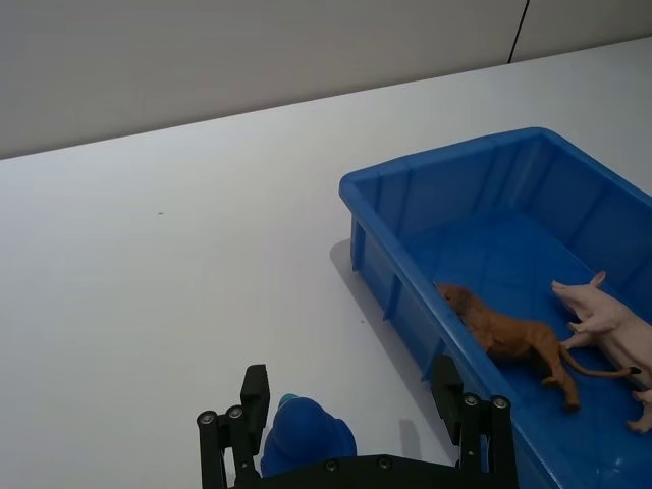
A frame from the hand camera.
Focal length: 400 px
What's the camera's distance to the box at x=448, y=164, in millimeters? The depth is 270 mm.
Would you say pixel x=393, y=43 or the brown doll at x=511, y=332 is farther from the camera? That would be pixel x=393, y=43.
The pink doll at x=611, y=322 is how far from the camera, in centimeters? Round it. Close to 23 cm.
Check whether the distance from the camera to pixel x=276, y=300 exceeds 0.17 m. Yes
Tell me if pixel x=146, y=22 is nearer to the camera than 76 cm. Yes
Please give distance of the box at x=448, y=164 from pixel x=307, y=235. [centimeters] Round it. 12 cm
